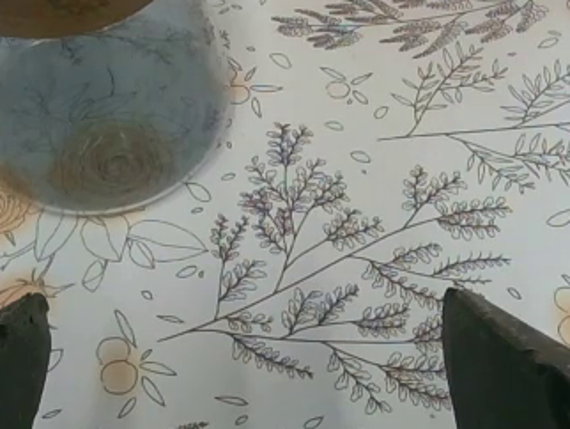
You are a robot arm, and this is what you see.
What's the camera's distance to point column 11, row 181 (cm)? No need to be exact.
22
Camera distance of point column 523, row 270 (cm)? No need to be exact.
22
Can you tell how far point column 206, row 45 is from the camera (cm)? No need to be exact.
21
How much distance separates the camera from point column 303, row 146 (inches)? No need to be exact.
9
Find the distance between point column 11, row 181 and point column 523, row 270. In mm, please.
164
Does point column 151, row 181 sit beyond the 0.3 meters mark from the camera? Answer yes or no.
No
